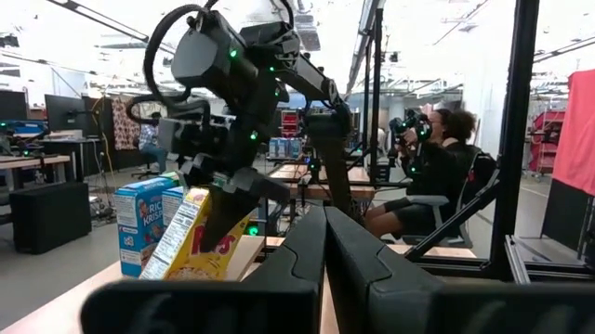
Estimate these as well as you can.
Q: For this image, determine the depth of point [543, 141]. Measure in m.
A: 4.832
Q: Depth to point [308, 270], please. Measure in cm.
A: 6.2
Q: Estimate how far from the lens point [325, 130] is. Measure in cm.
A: 57.1
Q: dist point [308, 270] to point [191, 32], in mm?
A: 300
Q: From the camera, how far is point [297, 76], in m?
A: 0.393
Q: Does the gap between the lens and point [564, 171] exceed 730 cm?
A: no
